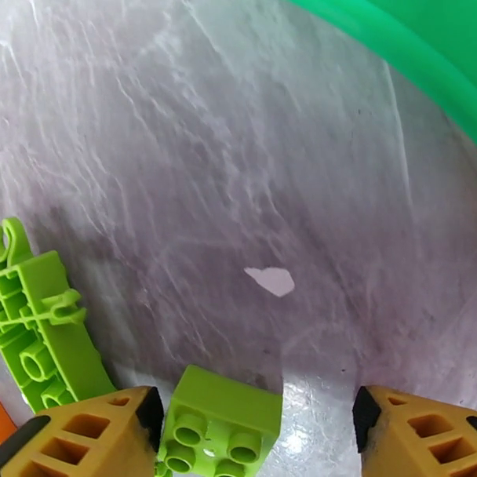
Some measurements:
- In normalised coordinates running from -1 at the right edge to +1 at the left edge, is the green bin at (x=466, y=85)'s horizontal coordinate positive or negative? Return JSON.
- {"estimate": "negative"}
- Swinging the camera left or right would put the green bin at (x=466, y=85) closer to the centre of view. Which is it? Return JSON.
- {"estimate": "right"}
